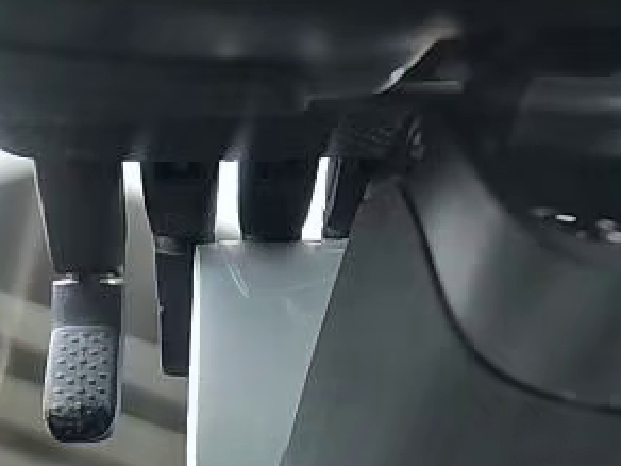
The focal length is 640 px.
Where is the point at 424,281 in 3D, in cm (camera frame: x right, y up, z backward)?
(1.1, -0.5, -6.3)

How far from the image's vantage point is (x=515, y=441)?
6.2 cm

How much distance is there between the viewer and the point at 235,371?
112mm

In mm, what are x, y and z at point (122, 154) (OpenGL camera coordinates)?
(-28, 12, -93)

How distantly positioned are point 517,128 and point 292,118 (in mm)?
28

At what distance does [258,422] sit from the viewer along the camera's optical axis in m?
0.109

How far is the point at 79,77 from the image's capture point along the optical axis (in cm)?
5.9

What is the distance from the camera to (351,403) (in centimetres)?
7.2

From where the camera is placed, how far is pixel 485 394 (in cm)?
6.1

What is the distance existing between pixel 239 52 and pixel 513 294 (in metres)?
0.032

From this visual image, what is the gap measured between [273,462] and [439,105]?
68 millimetres

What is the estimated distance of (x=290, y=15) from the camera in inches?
2.13

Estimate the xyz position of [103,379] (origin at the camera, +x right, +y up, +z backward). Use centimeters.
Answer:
(-4.6, -3.3, -13.7)

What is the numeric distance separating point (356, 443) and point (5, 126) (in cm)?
5.6

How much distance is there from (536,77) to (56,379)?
116 mm

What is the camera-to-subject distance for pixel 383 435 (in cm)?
6.7

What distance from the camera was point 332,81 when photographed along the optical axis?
2.45 inches

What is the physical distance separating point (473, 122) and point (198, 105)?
26 mm
